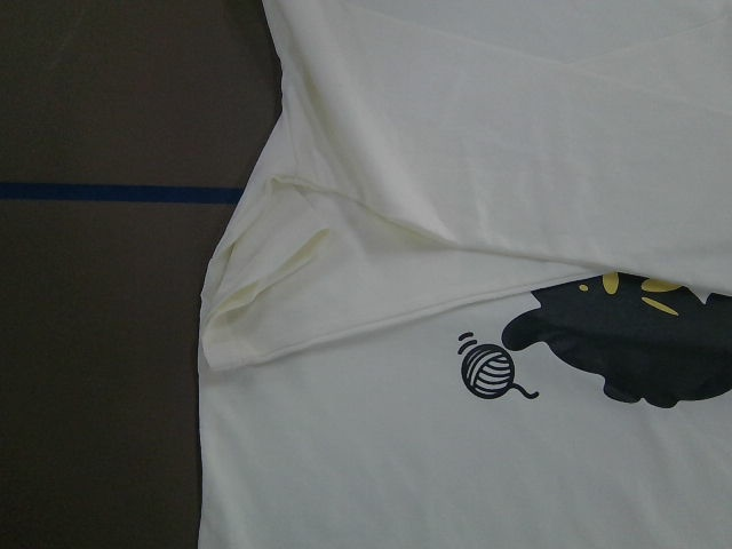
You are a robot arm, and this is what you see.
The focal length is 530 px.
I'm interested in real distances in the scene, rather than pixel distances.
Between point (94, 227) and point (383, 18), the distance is 8.9 inches.
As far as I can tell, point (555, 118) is 13.7 inches from the camera.
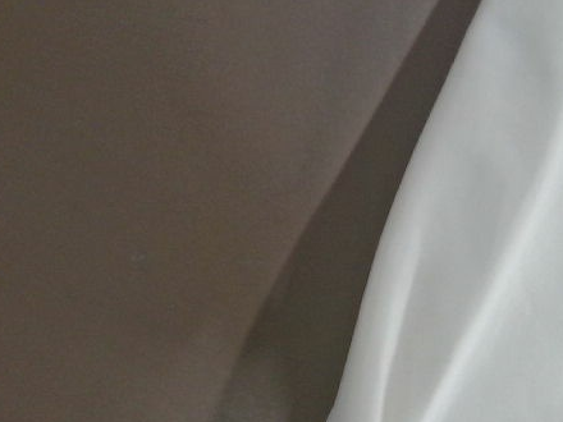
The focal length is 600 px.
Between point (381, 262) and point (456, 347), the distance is 1.3 inches.
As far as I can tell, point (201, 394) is 6.8 inches from the camera.
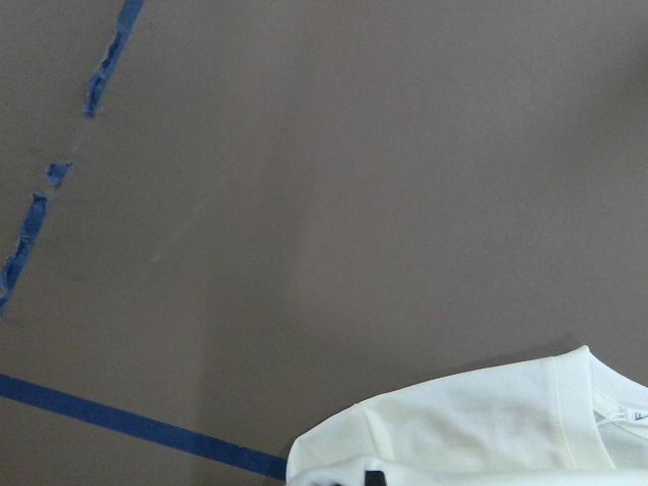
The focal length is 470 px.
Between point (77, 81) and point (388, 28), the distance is 7.3 inches.
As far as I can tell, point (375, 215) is 10.5 inches from the camera.
